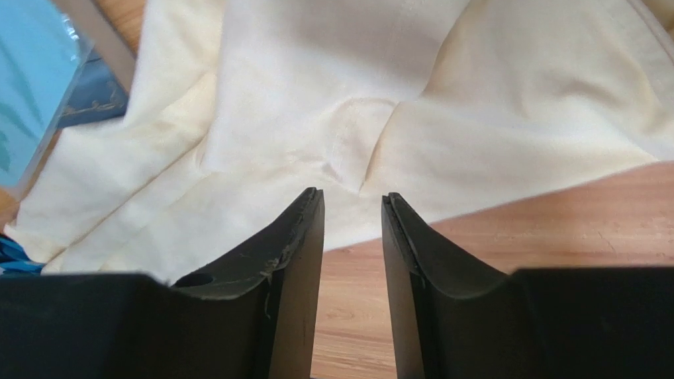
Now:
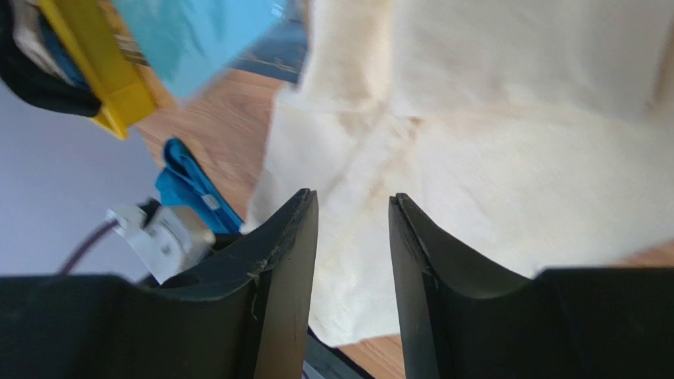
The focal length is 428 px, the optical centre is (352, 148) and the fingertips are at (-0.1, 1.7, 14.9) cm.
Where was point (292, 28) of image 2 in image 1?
[95, 67]
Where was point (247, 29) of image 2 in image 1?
[55, 85]
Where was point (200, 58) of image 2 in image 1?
[22, 134]
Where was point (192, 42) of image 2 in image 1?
[7, 118]
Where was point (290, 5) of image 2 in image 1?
[83, 46]
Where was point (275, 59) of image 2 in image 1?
[93, 102]
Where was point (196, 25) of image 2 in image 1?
[2, 99]
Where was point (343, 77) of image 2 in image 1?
[169, 96]
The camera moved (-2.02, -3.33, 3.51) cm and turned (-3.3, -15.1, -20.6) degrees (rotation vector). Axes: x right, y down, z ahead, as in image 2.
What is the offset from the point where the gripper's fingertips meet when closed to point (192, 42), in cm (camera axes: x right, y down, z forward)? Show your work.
Same point in image 1: (7, 118)
Lens distortion: small
Without the rotation = (7, 118) rotated by (3.3, 15.1, 20.6) degrees = (189, 14)
Shift in y = 14 − 42 = -28 px
Pixels from centre = 14 − 148 = -134 px
Depth = (focal length × move down − pixels from centre × move ahead) / shift = (428 × (-3.33) − (-134) × 3.51) / (-28) = (-1425.24 − (-470.34)) / (-28) = -954.9 / (-28) = 34.1 cm
Right of the camera = (x − centre x) × depth / focal length = (192 − 352) × 34.1 / 428 = -12.7 cm
Down from the camera = (y − centre y) × depth / focal length = (42 − 148) × 34.1 / 428 = -8.4 cm
Offset = (right, down, depth) − fingertips = (-12.7, -8.4, 34.1) − (-0.1, 1.7, 14.9) = (-12.6, -10.1, 19.2) cm
Between the fingers? no
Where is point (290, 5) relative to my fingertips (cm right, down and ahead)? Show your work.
Same point in image 1: (83, 46)
Lens distortion: small
Without the rotation = (83, 46) rotated by (3.3, 15.1, 20.6) degrees = (265, -30)
Shift in y = -30 − 5 = -35 px
Pixels from centre = -30 − 148 = -178 px
Depth = (focal length × move down − pixels from centre × move ahead) / shift = (428 × (-3.33) − (-178) × 3.51) / (-35) = (-1425.24 − (-624.78)) / (-35) = -800.46 / (-35) = 22.9 cm
Right of the camera = (x − centre x) × depth / focal length = (290 − 352) × 22.9 / 428 = -3.3 cm
Down from the camera = (y − centre y) × depth / focal length = (5 − 148) × 22.9 / 428 = -7.7 cm
Offset = (right, down, depth) − fingertips = (-3.3, -7.7, 22.9) − (-0.1, 1.7, 14.9) = (-3.2, -9.4, 8.0) cm
Between the fingers? no
